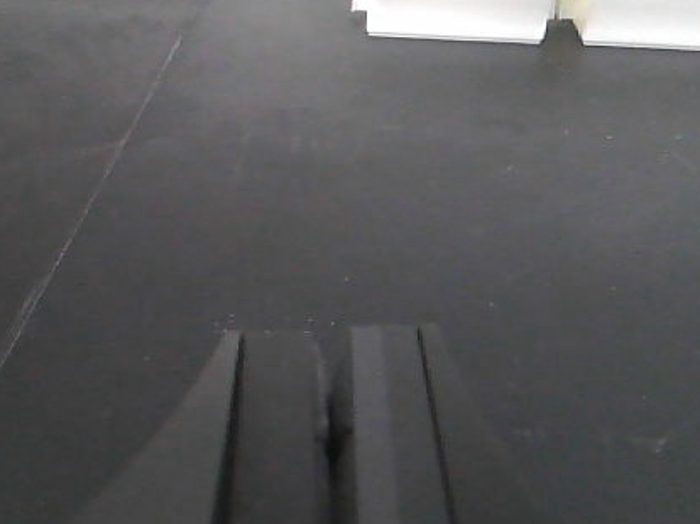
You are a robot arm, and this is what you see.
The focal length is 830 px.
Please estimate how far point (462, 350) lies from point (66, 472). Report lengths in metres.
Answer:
Approx. 0.155m.
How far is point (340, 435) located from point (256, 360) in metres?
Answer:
Approx. 0.019m.
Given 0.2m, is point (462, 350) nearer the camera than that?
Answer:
No.
